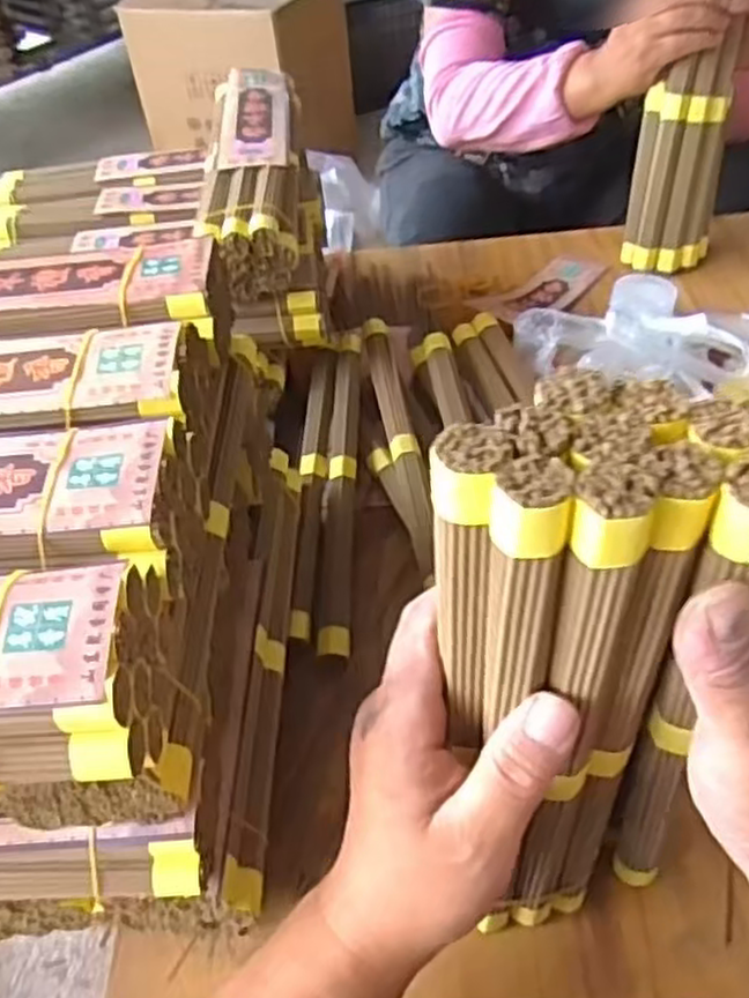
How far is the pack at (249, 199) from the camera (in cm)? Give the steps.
Edges: (241, 70), (252, 300)
Real size ≈ 20.2 cm
Apparent size = √((252 - 241)² + (300 - 70)²) = 230 px
Focal length ≈ 840 px
Distance = focal length · real size / apparent size = 840 · 20.2 / 230 = 73.8 cm
